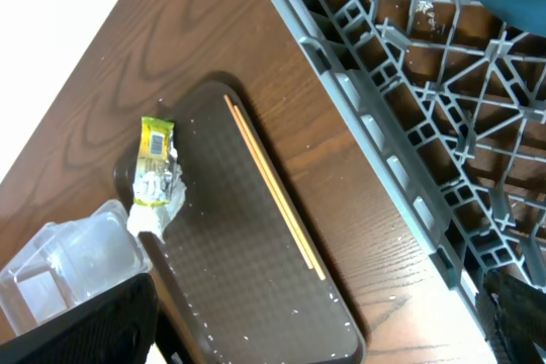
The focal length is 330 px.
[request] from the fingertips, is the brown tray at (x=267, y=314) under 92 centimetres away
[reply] Yes
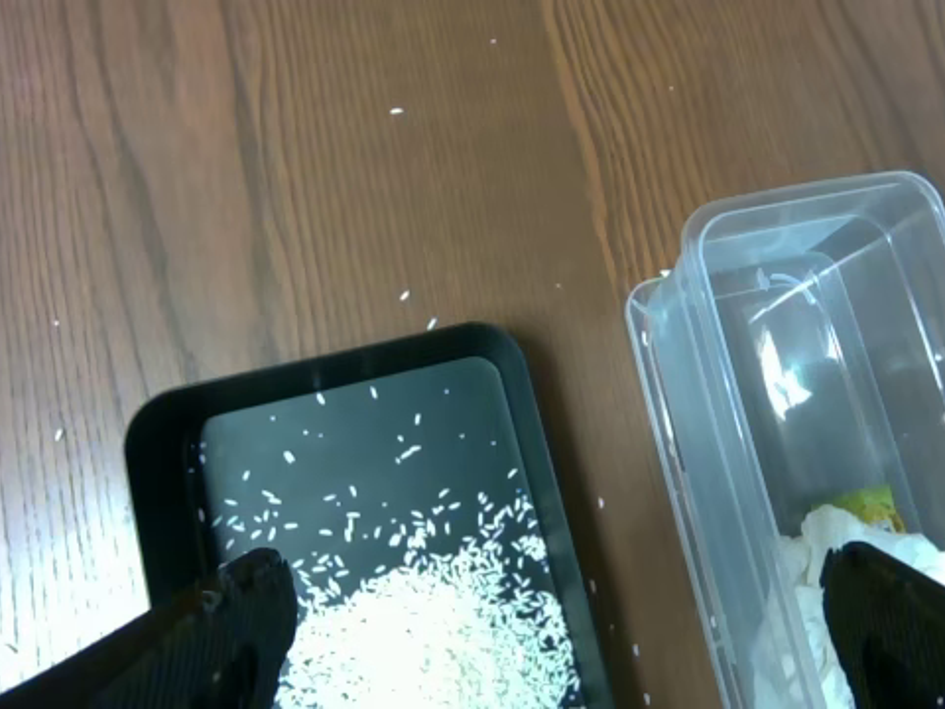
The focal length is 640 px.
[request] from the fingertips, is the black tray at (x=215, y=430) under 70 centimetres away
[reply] Yes
